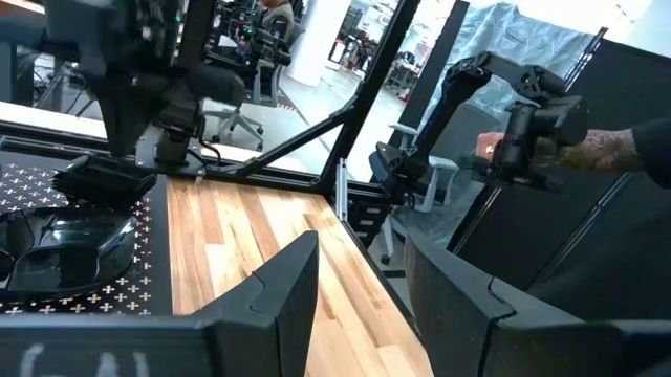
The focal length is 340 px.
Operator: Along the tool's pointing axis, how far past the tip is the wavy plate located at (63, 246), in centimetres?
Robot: 11
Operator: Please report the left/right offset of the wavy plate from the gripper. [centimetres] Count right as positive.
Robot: -20
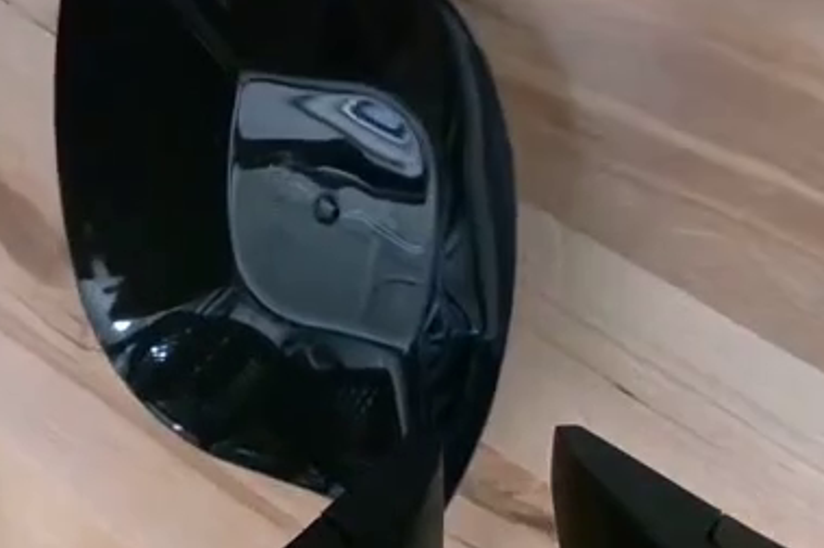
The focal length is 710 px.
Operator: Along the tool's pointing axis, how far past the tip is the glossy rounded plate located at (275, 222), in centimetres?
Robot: 3
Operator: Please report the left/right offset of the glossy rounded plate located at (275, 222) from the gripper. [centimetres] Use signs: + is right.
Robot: -4
